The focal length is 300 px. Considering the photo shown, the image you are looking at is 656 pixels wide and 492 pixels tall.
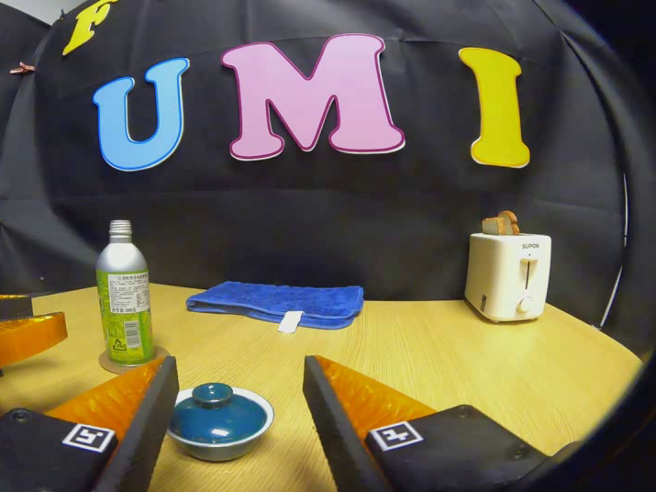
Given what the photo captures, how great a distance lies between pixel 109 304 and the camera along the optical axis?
0.861ft

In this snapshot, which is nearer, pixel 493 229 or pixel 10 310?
pixel 10 310

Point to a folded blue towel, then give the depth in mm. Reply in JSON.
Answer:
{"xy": [280, 301], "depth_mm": 623}

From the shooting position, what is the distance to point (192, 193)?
667 mm

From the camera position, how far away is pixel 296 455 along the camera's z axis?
0.181 meters

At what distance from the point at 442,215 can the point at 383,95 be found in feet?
1.024

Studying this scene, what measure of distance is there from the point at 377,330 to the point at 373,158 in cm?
38.8

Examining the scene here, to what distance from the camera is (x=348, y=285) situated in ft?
2.317

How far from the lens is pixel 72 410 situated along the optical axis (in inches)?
2.42

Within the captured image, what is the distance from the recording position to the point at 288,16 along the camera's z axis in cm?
51.3

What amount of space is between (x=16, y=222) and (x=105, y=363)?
2.223 ft

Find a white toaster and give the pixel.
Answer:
[508,274]

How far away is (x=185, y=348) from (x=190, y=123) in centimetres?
58.5

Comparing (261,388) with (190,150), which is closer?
(261,388)

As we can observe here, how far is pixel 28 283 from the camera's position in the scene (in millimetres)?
511

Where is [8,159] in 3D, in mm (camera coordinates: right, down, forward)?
(-931, -307, 448)

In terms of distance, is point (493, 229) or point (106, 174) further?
point (106, 174)

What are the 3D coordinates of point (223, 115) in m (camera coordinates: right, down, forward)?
(-0.228, -0.353, 0.598)

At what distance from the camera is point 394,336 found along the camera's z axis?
18.74 inches
